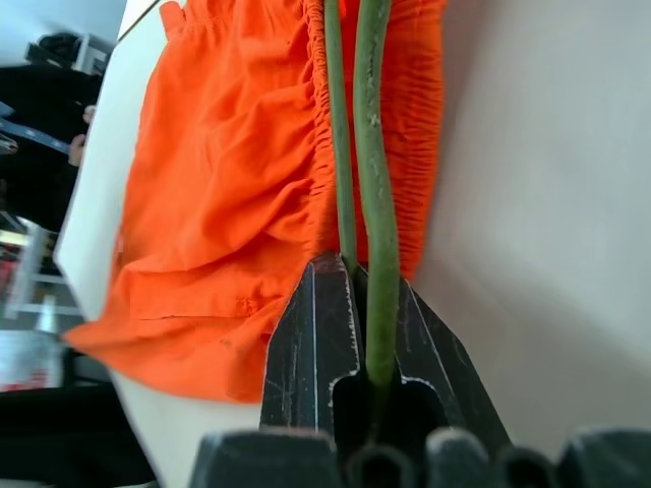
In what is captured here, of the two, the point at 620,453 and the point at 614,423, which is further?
the point at 614,423

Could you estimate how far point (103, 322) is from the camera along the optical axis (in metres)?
0.304

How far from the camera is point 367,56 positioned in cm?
6.7

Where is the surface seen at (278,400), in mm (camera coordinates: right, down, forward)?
(-6, 23, 57)

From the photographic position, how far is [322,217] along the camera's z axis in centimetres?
10.1

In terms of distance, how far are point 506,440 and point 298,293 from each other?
0.040m

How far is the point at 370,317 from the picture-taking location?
6.3 centimetres

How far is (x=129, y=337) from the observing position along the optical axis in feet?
0.865

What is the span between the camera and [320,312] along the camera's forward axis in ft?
0.219

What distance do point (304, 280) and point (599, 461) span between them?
0.050 metres

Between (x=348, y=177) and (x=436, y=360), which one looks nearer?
(x=436, y=360)

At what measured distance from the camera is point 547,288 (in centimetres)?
9.2

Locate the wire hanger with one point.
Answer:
(374, 151)

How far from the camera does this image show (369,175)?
0.064 metres

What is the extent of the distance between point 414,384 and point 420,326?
11mm

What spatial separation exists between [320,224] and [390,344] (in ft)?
0.149

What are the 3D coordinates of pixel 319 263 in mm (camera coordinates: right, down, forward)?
(0, 4, 79)
